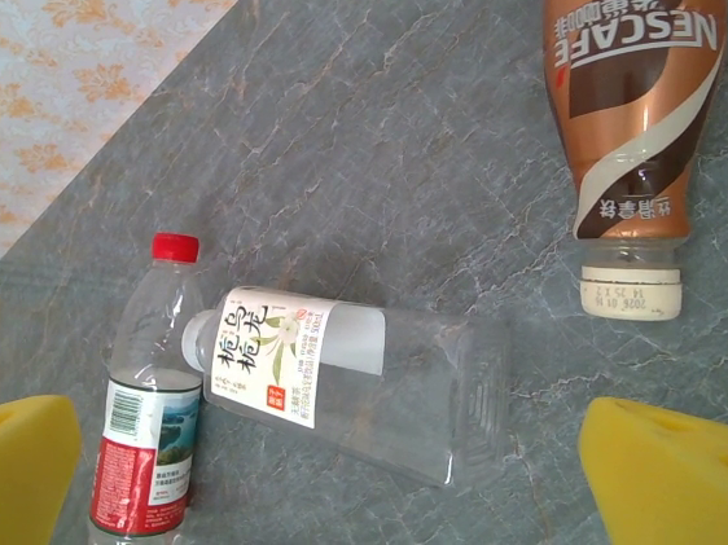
1. Compared with the white-labelled bottle at (404, 395), which side edge of the frame is the red cap at (180, 247) closer to, right or left?
left
2. If the white-labelled bottle at (404, 395) were nudged slightly rightward in the image, would it get farther sideways from the red cap at (180, 247)?
yes
